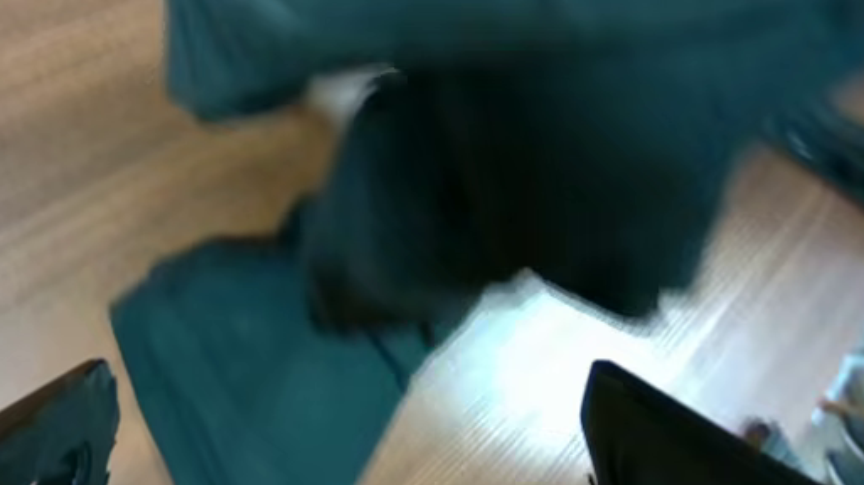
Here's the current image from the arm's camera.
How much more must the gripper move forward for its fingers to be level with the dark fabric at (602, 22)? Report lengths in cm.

The forward offset of the dark fabric at (602, 22) from the gripper's fingertips along the tool axis is 6.1 cm.

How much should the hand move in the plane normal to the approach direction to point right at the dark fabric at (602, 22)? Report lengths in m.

To center the dark fabric at (602, 22) on the tool axis, the gripper moves 0.059 m to the right and 0.052 m up.

